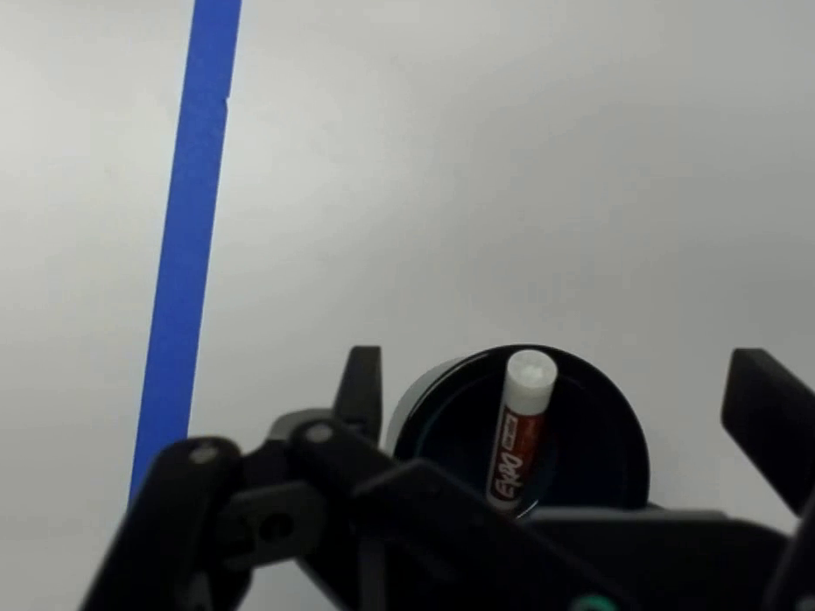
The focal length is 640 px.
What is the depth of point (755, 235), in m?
0.368
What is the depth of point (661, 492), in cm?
34.9
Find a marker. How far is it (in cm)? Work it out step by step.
Pixel: (533, 371)
Edge pixels: (497, 424), (539, 436)
Span in the image = sqrt((539 - 497)**2 + (436 - 424)**2) = 44 px
Physical span ~ 1.7 cm
Depth = focal length * physical span / span in the image = 640 * 1.7 / 44 = 24.7 cm
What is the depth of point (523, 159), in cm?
35.4
